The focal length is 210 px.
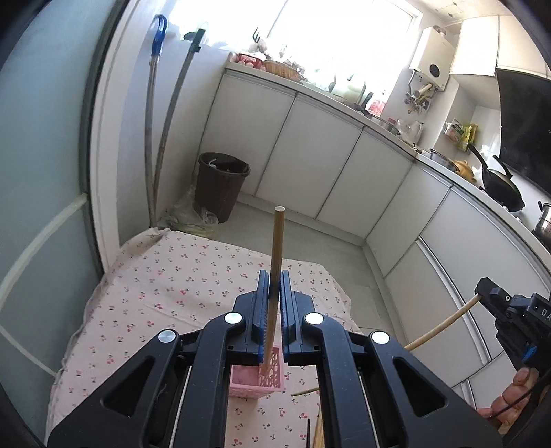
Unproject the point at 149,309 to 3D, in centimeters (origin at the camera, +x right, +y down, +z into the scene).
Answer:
(-24.0, 16.1, 33.0)

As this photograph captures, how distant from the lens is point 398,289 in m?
0.92

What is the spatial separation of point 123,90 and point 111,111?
4.0 centimetres

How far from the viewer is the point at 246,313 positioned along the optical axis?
0.09 metres

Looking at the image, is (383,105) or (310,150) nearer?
(310,150)

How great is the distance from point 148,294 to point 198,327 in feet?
0.40

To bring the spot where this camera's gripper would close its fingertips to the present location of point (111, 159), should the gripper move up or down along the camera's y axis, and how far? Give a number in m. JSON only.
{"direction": "up", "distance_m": 0.147}

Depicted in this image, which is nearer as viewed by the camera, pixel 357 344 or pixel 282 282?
pixel 357 344

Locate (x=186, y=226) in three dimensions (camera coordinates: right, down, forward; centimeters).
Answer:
(-40.1, 0.9, 90.1)

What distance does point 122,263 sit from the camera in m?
0.38

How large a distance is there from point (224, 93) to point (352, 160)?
2.598 feet

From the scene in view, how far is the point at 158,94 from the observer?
1.527 ft

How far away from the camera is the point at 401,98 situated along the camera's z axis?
50.81 inches

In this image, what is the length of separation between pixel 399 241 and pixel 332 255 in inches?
16.13

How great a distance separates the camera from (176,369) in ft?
0.18

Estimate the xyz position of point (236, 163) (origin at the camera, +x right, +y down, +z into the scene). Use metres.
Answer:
(-0.207, -0.324, 1.076)

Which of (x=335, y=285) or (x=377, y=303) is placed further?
(x=377, y=303)

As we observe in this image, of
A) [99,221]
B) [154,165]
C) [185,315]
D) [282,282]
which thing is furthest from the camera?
[154,165]

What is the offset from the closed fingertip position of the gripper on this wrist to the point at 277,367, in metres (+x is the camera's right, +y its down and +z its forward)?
(0.003, 0.170, 0.127)

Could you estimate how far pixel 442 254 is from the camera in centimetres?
71.7

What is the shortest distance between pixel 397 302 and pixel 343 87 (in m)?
1.42

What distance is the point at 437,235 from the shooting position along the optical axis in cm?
77.3

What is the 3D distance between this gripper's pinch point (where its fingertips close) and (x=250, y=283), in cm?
37.2

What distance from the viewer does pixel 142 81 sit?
0.35 m

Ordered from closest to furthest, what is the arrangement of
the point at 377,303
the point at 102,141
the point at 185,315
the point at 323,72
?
the point at 102,141 < the point at 185,315 < the point at 377,303 < the point at 323,72

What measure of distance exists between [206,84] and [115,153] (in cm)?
70.7

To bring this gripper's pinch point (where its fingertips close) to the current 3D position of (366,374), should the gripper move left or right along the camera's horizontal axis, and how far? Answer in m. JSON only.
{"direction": "right", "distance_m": 0.035}
